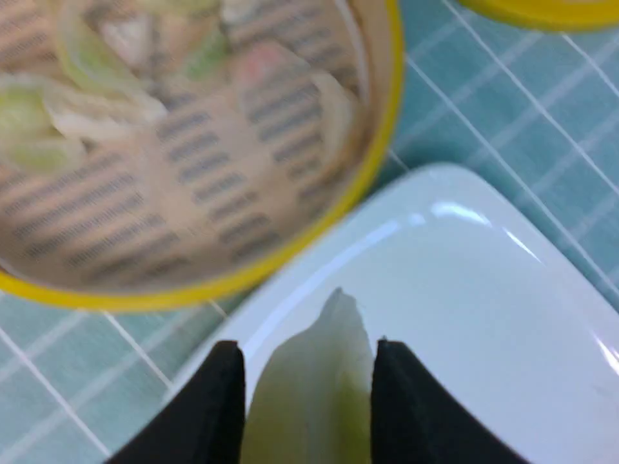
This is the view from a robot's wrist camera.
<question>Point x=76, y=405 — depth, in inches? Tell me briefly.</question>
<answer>The distance between the lens and point x=76, y=405 is 12.3 inches.</answer>
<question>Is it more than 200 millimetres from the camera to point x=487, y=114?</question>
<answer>Yes.</answer>
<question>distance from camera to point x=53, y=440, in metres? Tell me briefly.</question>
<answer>The depth of point x=53, y=440 is 0.309 metres.</answer>
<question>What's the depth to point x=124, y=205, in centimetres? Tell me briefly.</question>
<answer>The range from the camera to point x=124, y=205 is 30.6 centimetres.</answer>
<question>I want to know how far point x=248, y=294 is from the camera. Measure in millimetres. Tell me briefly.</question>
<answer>Along the camera's viewing axis, point x=248, y=294 is 333 millimetres out.</answer>
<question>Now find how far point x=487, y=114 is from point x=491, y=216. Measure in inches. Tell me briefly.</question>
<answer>The actual distance between point x=491, y=216 and point x=487, y=114 is close to 2.7 inches.</answer>
